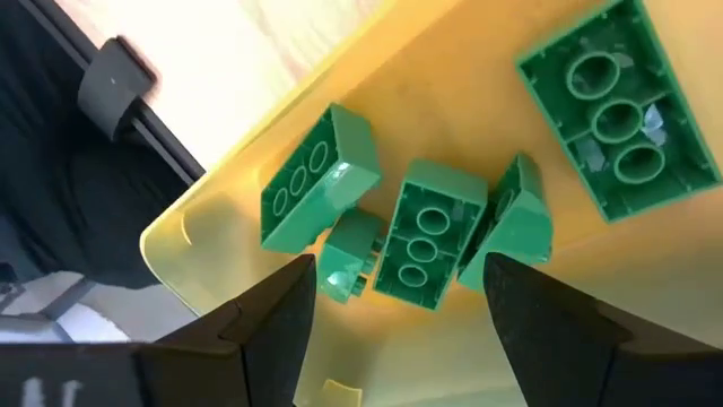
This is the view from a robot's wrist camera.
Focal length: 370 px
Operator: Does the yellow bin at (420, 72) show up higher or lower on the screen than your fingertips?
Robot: Higher.
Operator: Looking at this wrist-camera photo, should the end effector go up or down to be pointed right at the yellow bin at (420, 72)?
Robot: Up.
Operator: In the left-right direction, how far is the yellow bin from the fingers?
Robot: Right by 1.1 cm.
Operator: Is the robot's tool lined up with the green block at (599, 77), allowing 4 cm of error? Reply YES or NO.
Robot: NO.
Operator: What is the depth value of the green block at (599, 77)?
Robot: 10.5 cm.
